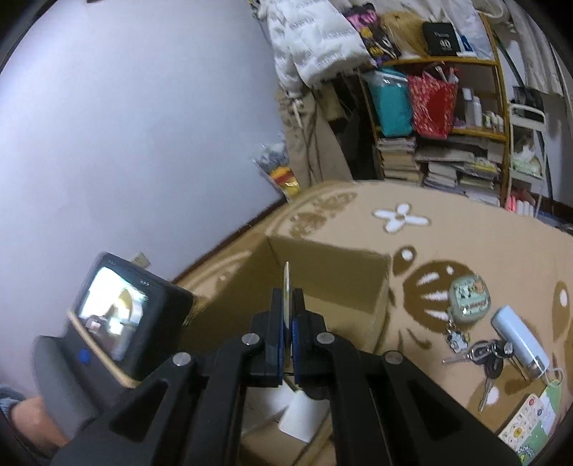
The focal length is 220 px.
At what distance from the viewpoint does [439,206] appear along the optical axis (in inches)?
13.80

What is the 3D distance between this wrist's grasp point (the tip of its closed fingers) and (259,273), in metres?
0.124

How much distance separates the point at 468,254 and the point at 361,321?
19.6 centimetres

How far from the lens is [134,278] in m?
0.107

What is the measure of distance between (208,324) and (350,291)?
0.158 meters

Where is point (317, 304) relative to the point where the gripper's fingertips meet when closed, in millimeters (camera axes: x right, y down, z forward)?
(42, 53, 155)

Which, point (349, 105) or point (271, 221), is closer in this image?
point (271, 221)

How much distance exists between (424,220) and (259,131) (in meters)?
1.118

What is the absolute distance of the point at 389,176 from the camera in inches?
40.70

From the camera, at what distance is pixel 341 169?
1.099 m

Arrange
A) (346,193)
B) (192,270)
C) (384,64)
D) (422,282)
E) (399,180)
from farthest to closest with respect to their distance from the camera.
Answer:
(192,270), (399,180), (384,64), (346,193), (422,282)

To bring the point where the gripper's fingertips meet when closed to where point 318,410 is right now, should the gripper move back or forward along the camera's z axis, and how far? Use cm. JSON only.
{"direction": "forward", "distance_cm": 2.8}

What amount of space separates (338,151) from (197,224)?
33.41 inches

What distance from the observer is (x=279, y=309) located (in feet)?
0.332

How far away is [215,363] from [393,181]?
1.183 m

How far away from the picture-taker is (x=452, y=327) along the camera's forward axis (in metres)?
0.187

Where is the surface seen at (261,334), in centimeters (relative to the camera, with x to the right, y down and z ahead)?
(-1.0, 3.9, 8.4)

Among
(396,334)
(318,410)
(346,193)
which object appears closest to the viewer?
(318,410)

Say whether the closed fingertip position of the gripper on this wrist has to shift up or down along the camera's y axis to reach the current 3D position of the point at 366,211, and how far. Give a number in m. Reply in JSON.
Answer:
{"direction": "up", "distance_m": 0.090}

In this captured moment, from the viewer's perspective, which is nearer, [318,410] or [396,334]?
[318,410]

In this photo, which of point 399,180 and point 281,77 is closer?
point 281,77

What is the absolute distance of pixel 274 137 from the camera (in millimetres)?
1256

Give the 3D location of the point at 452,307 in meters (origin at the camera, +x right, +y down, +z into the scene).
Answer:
(0.195, 0.081, 0.194)

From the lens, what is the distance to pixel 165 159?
3.117 ft

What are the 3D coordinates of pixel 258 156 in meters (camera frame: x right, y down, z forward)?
(-0.153, -0.458, 1.179)

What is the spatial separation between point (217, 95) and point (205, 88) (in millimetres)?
86

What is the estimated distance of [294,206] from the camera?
0.570 m
